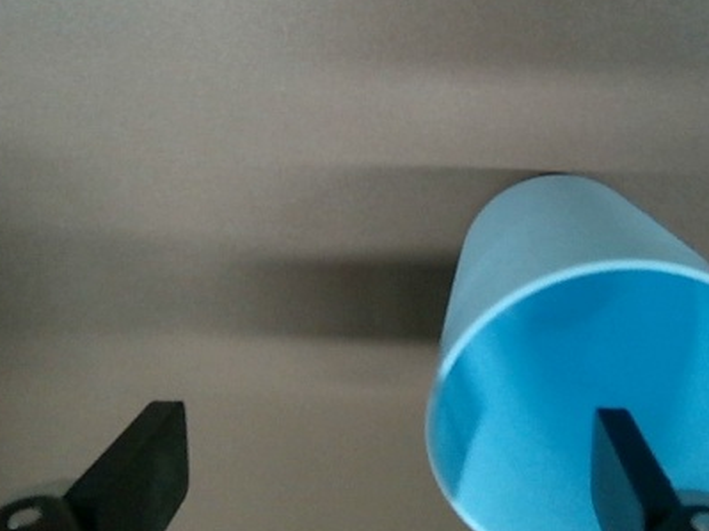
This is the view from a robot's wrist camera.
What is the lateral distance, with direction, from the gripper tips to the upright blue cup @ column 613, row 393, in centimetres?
6.2 cm right
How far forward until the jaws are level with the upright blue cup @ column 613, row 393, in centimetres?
3.4 cm
